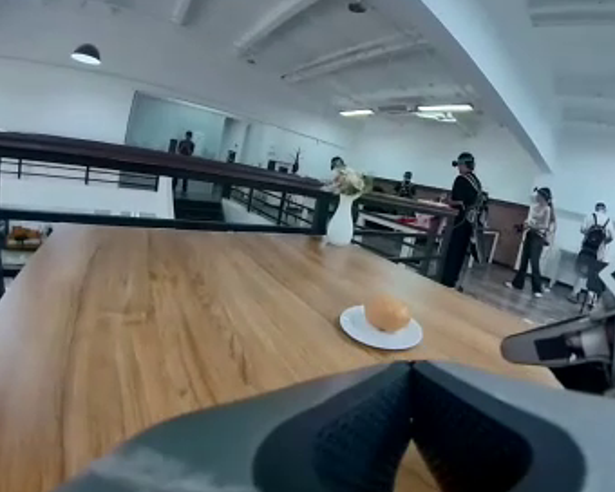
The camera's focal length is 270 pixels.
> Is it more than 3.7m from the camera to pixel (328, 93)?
yes
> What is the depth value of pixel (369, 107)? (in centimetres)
567.1cm from the camera.
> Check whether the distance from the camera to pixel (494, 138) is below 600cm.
yes
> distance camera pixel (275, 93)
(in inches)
Somewhere near 253.5in.
